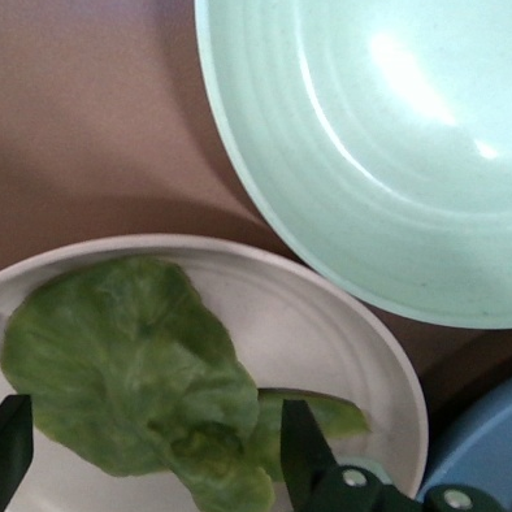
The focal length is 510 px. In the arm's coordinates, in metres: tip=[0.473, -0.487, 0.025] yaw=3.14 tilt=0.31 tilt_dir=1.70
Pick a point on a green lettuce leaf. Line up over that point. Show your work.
Green lettuce leaf: at (139, 377)
Spot straight below the gripper: (157, 418)
Gap right in the image ≈ -0.005 m
Gap up in the image ≈ 0.014 m
Image right, in the arm's axes = (cos(yaw), sin(yaw)) = (cos(3.14), sin(3.14)) = (-1.000, 0.002)
Image up, in the arm's axes = (-sin(yaw), cos(yaw)) = (-0.002, -1.000)
Move = gap right * image right + gap up * image up = -0.005 * (-1.000, 0.002) + 0.014 * (-0.002, -1.000) = (0.005, -0.014) m
Target = tip + move = (0.473, -0.487) + (0.005, -0.014) = (0.478, -0.501) m
Distance to move = sqrt(0.005^2 + (-0.014)^2) = 0.015 m
Lined up before the move (within 0.02 m)? 0.015 < 0.02, so yes
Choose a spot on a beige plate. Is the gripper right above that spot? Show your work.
Beige plate: at (339, 338)
Spot straight below the gripper: (157, 418)
Gap right in the image ≈ 0.067 m
Gap up in the image ≈ 0.014 m
Image right, in the arm's axes = (cos(yaw), sin(yaw)) = (cos(3.14), sin(3.14)) = (-1.000, 0.002)
Image up, in the arm's axes = (-sin(yaw), cos(yaw)) = (-0.002, -1.000)
Move = gap right * image right + gap up * image up = 0.067 * (-1.000, 0.002) + 0.014 * (-0.002, -1.000) = (-0.067, -0.014) m
Target = tip + move = (0.473, -0.487) + (-0.067, -0.014) = (0.406, -0.501) m
Distance to move = sqrt((-0.067)^2 + (-0.014)^2) = 0.068 m
Lined up (within 0.02 m)? 0.068 >= 0.02, so no
